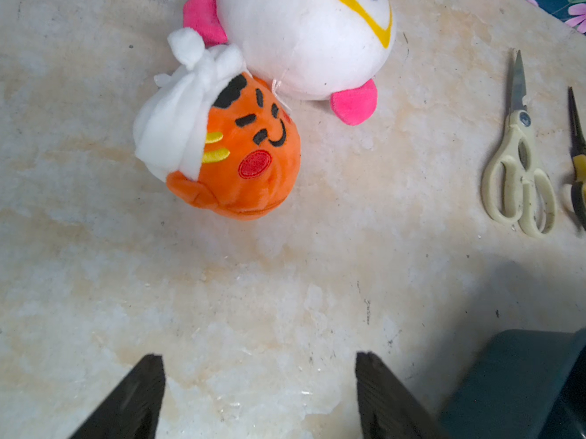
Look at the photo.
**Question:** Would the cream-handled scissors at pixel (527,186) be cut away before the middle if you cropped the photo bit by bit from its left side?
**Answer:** No

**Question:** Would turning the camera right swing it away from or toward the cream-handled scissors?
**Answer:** Toward

